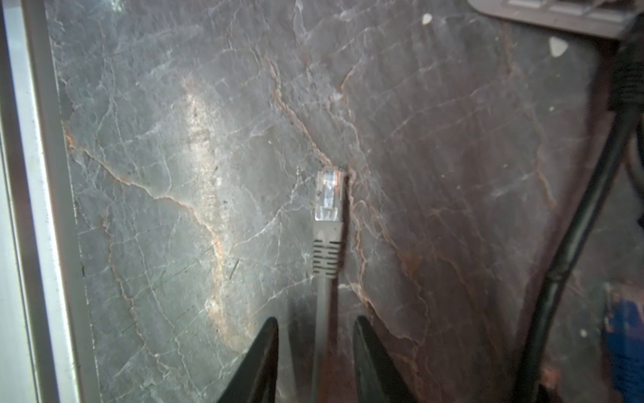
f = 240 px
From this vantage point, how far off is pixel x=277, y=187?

11.2 cm

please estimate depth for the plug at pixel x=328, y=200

10.4 cm

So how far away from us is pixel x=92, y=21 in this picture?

10.5 cm

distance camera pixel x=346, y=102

11.3 cm

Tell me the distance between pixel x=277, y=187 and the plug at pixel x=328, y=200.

2.5 cm

